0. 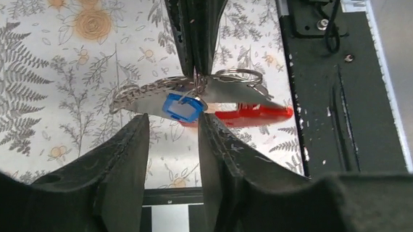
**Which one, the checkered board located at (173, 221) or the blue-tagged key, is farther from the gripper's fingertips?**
The checkered board.

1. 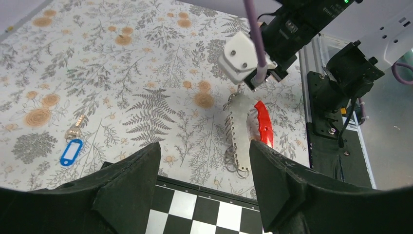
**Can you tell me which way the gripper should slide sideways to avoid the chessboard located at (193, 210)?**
Right.

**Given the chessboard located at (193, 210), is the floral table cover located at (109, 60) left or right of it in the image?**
Left.

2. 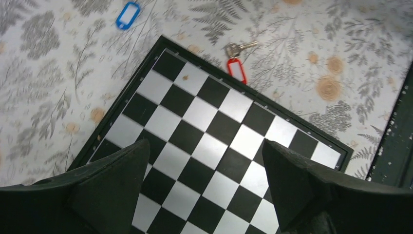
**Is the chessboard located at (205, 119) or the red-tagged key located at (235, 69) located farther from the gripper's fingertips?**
The red-tagged key.

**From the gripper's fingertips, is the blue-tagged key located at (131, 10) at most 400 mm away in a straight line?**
Yes.

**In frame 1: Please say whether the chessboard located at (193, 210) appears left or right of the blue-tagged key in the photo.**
Right.

